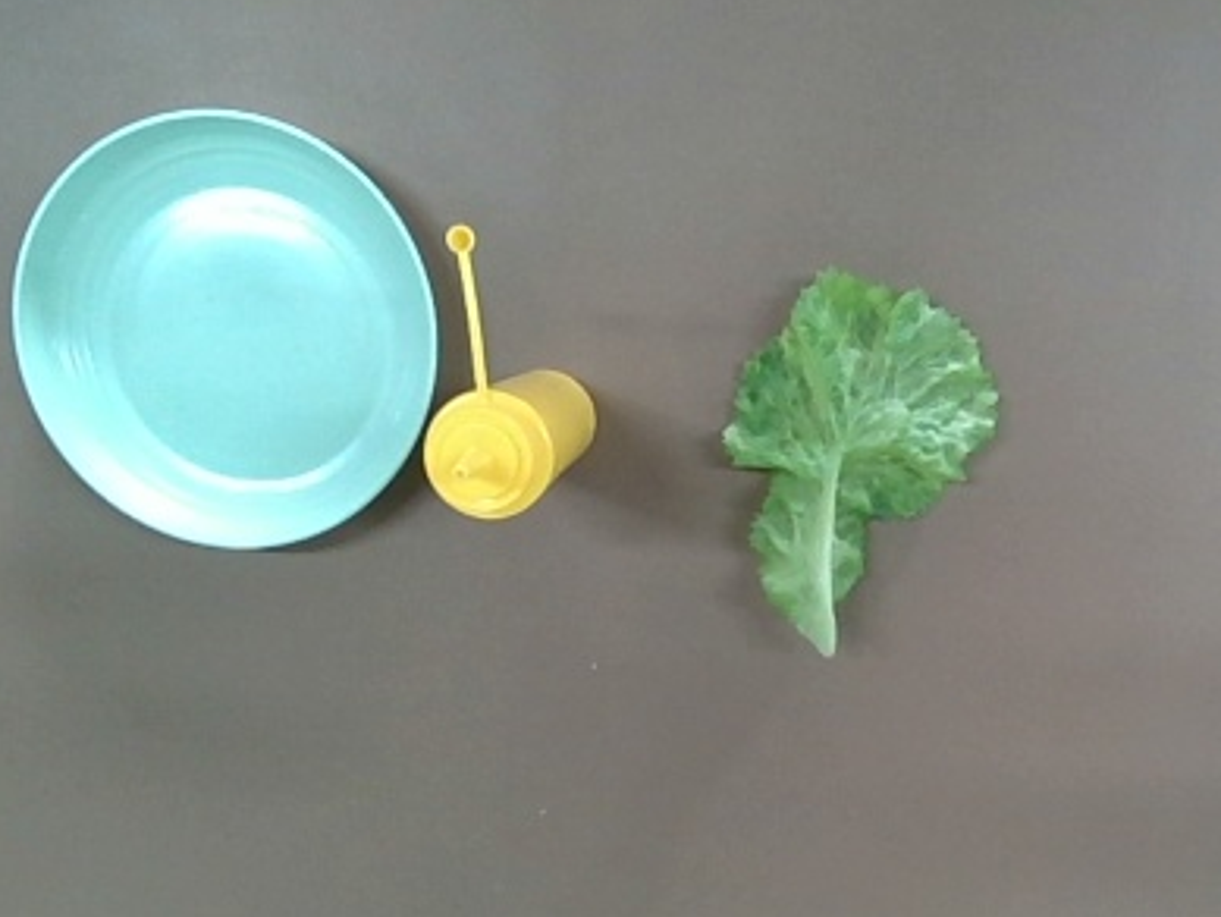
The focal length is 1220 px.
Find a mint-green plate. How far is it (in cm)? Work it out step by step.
Position in the image: (227, 340)
Opposite edges: (224, 111), (224, 544)
Size in the image = 544 − 111 = 433 px
Physical size ≈ 19.8 cm
Depth = focal length × physical size / size in the image = 1220 × 19.8 / 433 = 55.8 cm
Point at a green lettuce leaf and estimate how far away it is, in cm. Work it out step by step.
Position in the image: (867, 403)
Opposite edges: (756, 552), (939, 308)
Size in the image = √((939 − 756)² + (552 − 308)²) = 305 px
Physical size ≈ 14.1 cm
Depth = focal length × physical size / size in the image = 1220 × 14.1 / 305 = 56.4 cm
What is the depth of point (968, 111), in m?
0.551
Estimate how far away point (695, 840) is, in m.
0.625
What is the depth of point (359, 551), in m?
0.601
